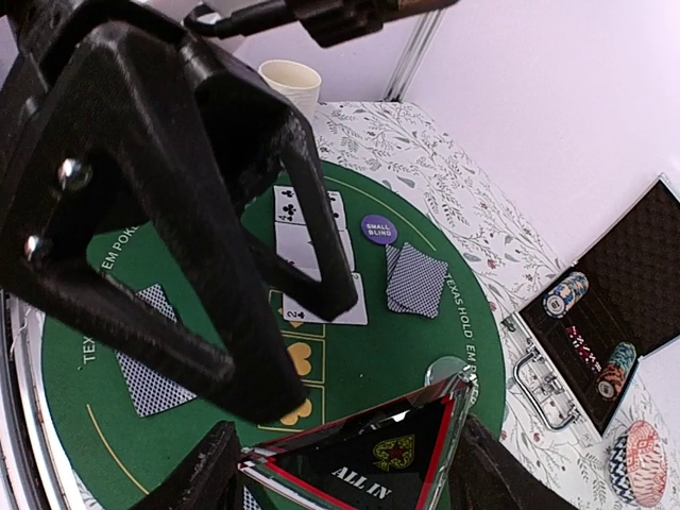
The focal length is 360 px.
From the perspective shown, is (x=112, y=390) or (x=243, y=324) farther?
(x=112, y=390)

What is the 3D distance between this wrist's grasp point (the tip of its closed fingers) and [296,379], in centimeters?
3.8

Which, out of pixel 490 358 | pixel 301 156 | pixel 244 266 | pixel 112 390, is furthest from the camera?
pixel 490 358

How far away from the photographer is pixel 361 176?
0.497 metres

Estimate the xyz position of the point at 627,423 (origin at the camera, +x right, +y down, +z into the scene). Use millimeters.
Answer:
(423, 253, 378)

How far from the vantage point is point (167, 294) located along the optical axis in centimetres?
30.5

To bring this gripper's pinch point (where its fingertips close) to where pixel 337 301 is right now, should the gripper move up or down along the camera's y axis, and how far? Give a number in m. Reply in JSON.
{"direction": "up", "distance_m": 0.034}

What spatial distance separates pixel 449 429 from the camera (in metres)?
0.082

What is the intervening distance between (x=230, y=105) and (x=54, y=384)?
279 mm

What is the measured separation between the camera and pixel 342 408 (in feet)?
0.967

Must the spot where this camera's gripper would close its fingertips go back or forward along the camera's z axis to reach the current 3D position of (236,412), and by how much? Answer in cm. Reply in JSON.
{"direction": "back", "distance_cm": 2.3}

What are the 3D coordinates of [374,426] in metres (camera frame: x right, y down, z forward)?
(0.008, 0.044, 0.084)

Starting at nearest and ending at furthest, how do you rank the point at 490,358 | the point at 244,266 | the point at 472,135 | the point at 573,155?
the point at 244,266
the point at 490,358
the point at 573,155
the point at 472,135

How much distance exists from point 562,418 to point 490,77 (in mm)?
557

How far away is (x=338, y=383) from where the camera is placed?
30.8 cm

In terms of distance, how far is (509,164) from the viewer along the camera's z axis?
58.8 centimetres

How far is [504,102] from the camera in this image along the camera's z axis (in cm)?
55.7

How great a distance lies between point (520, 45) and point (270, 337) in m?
0.646

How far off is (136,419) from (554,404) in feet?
1.448

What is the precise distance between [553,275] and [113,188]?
598 mm

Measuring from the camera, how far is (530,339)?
376 millimetres

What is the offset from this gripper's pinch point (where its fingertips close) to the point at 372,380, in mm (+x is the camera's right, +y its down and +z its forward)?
(27, 66, 226)

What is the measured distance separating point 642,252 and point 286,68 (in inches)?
23.21

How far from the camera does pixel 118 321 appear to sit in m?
0.064

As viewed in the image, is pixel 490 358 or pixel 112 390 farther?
pixel 490 358

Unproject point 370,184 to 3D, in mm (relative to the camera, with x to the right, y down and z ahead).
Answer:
(39, -94, 492)

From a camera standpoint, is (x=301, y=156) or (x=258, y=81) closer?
(x=258, y=81)
